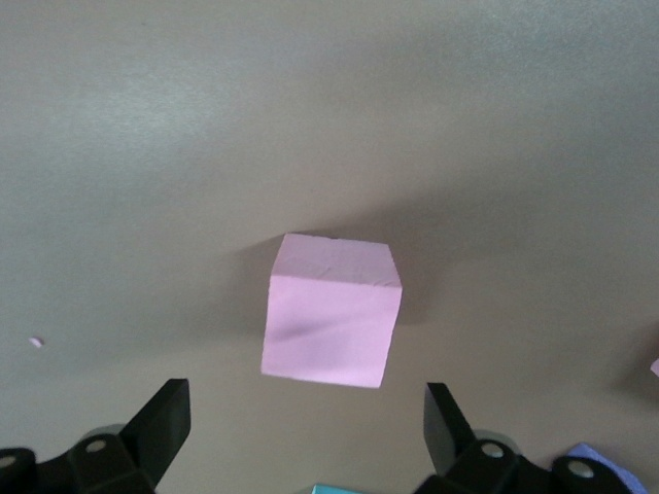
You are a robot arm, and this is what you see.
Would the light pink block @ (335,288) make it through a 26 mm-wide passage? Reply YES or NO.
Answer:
NO
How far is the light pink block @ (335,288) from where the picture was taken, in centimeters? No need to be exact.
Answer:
19 cm
